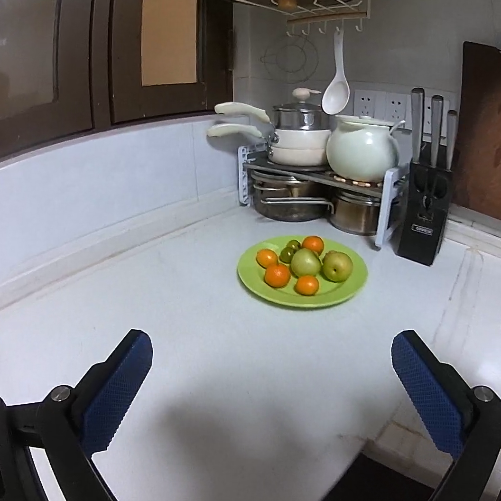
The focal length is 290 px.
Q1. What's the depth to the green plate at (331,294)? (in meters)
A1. 0.435m.

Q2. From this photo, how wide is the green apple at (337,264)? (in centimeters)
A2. 5.0cm.

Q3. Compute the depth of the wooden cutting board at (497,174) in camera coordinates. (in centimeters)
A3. 48.5cm.

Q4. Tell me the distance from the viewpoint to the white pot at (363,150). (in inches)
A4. 20.4in.

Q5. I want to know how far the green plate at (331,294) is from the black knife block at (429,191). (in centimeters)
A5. 26.3cm.

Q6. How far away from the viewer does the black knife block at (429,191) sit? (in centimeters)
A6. 46.8cm.

